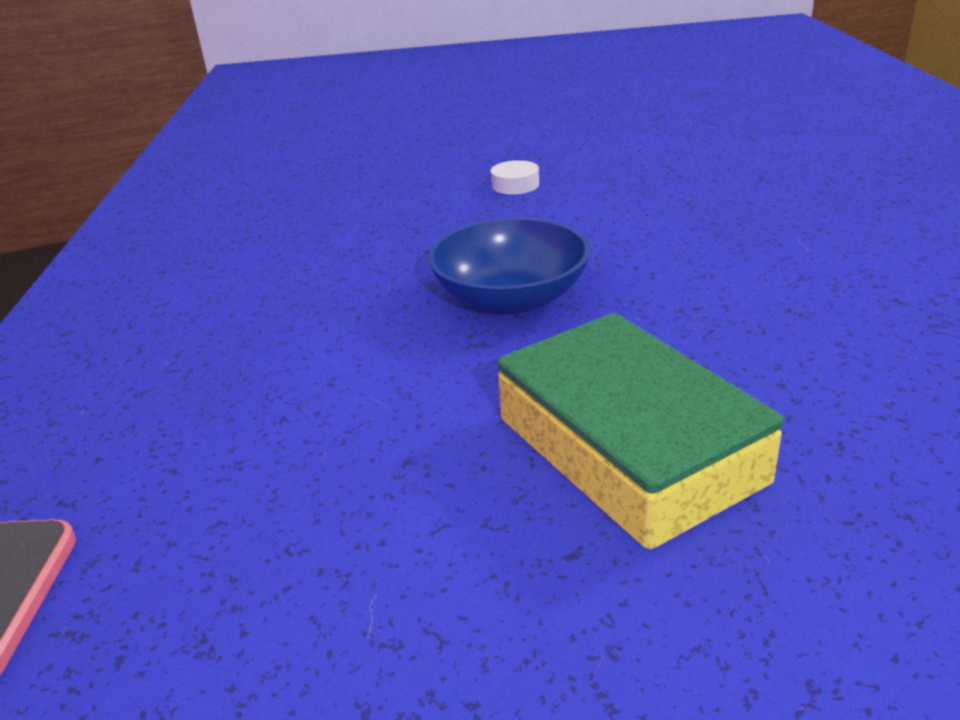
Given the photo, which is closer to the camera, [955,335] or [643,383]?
[643,383]

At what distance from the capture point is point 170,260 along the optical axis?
0.55 meters

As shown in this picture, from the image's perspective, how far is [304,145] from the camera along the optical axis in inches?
29.08

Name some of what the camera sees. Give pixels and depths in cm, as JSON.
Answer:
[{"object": "bowl", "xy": [509, 263], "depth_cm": 50.1}]

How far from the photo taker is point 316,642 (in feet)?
0.93

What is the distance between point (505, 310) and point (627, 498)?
166 millimetres

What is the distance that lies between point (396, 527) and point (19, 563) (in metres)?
0.14

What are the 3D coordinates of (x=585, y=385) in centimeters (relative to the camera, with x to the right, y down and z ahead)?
(4.3, 1.0, 34.2)

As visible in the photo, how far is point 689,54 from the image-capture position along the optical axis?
2.987 feet

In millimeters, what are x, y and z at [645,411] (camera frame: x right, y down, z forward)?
(64, 20, 324)

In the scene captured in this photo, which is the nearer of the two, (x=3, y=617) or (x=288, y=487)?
(x=3, y=617)

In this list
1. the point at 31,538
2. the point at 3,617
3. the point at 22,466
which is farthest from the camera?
the point at 22,466

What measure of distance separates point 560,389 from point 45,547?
0.685ft

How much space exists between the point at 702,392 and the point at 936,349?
0.15 meters

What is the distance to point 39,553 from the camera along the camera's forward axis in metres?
0.32

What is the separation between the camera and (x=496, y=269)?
1.636 feet

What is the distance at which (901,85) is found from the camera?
76.3 centimetres

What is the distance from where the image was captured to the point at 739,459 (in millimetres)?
311
